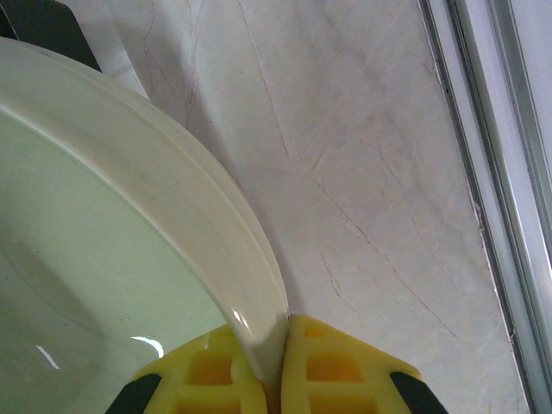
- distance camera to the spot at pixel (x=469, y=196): 191 mm
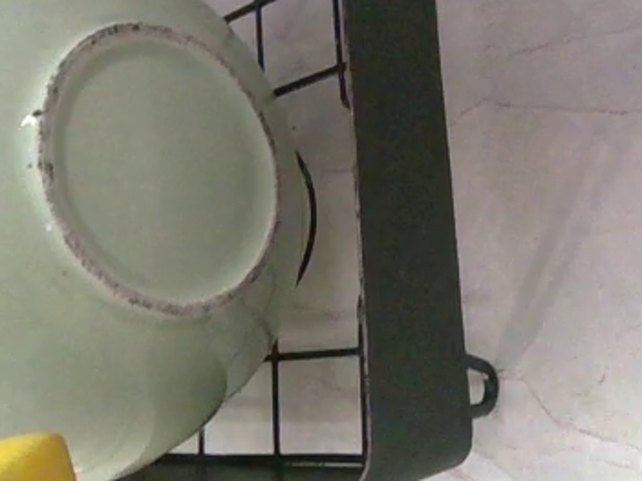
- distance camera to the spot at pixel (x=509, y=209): 217 mm
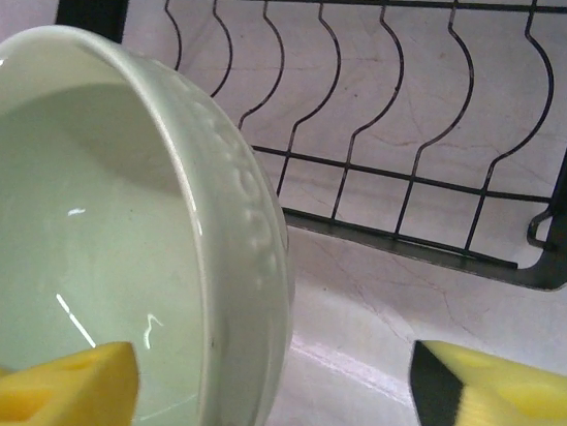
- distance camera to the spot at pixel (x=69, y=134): 142 mm
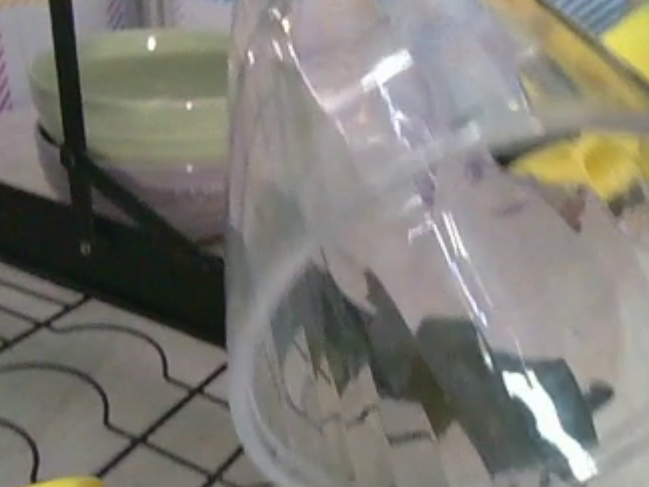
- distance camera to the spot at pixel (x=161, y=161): 438 mm
